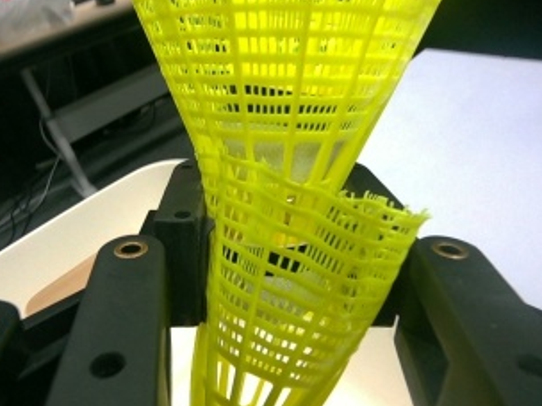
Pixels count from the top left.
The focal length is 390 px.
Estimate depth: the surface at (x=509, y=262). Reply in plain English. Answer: The camera's distance to the surface at (x=509, y=262) comes out to 34.2 centimetres.
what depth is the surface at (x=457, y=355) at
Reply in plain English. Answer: In camera coordinates, the surface at (x=457, y=355) has a depth of 6.3 centimetres.
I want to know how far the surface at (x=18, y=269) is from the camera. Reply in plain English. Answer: From the lens, the surface at (x=18, y=269) is about 22.1 centimetres away.
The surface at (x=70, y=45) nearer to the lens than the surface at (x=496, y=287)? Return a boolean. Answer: false
